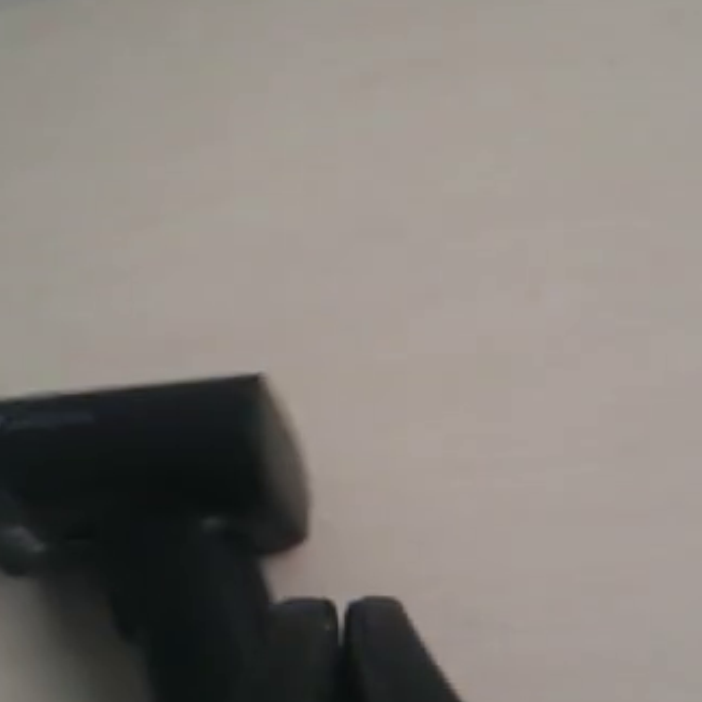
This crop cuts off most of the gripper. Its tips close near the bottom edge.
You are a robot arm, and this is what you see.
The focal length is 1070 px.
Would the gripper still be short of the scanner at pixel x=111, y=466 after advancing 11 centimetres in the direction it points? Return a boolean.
true

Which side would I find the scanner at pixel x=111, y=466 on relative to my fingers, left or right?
Left for the scanner at pixel x=111, y=466.

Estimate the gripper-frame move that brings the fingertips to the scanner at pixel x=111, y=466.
Move the gripper 5.9 centimetres left, 4.7 centimetres down and 15.7 centimetres forward.

